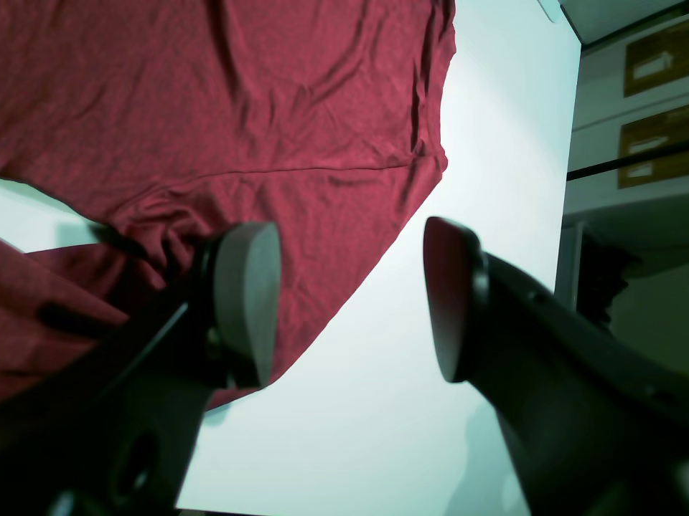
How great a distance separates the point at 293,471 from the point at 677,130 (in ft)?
5.559

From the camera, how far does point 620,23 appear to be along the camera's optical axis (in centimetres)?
65.3

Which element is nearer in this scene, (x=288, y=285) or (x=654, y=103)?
(x=288, y=285)

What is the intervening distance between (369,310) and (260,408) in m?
0.119

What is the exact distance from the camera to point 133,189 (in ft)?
0.732

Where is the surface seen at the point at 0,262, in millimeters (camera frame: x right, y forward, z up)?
(-159, 183, -2)

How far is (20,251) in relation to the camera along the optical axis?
0.632 feet

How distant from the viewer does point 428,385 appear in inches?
15.13

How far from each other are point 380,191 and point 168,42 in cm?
19.0

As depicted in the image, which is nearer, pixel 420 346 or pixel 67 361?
pixel 67 361

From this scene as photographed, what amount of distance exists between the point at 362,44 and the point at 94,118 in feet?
0.751

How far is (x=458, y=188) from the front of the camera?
431mm

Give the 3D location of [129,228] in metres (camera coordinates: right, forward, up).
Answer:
(-0.118, 0.218, 0.016)

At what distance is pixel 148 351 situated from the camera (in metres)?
0.067

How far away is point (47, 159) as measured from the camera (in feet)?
0.659

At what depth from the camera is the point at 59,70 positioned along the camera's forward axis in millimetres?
206

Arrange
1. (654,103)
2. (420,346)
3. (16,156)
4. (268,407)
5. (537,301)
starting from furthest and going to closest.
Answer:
(654,103) > (420,346) > (268,407) > (16,156) > (537,301)
